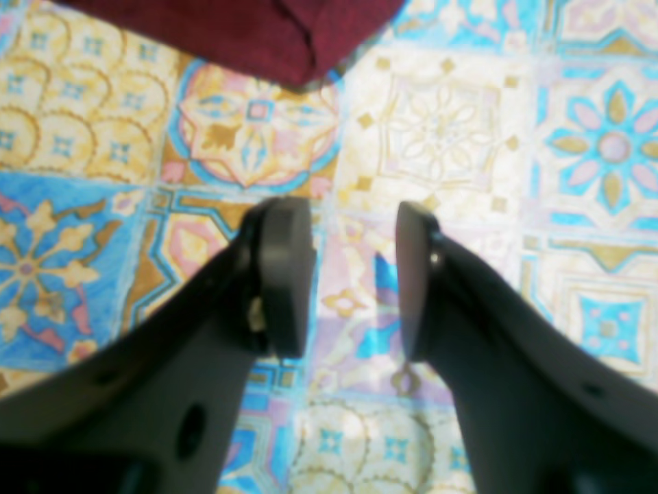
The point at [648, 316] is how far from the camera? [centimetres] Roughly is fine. 17 centimeters
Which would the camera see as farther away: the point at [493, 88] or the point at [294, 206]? The point at [493, 88]
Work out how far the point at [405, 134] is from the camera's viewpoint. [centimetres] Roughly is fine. 18 centimeters
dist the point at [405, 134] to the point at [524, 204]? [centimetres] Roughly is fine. 7 centimeters
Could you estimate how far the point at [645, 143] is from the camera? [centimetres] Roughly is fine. 18 centimeters
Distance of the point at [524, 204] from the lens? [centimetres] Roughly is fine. 18 centimeters
